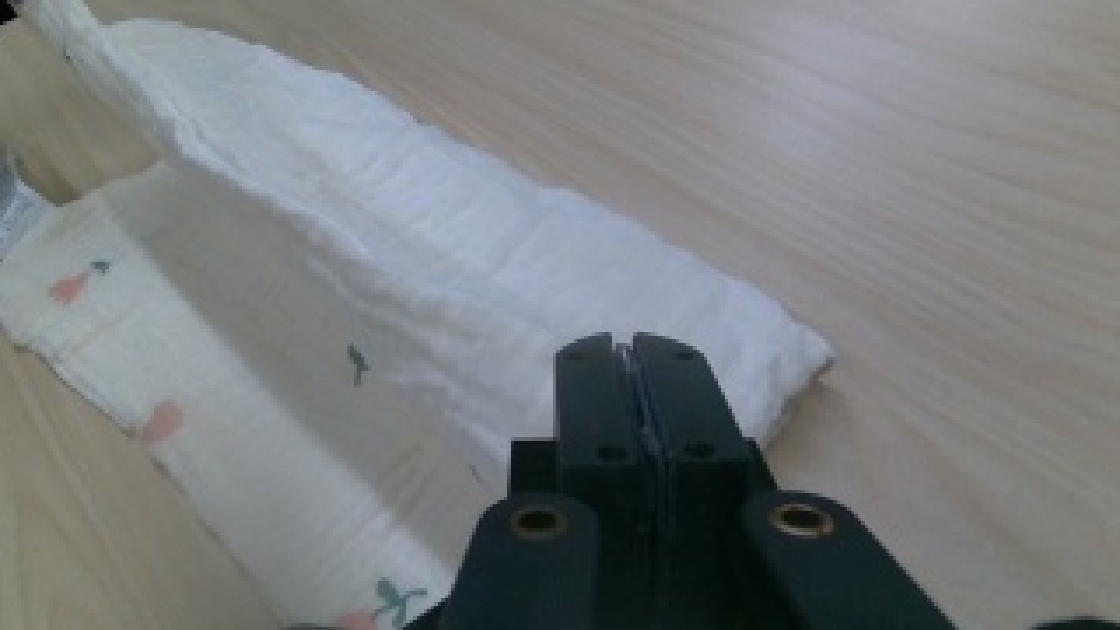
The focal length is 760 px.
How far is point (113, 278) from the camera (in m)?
0.283
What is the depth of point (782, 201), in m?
0.243
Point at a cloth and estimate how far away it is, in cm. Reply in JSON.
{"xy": [323, 348], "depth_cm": 24.0}
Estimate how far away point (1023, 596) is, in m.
0.158
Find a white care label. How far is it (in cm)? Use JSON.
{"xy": [12, 204], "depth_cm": 32.9}
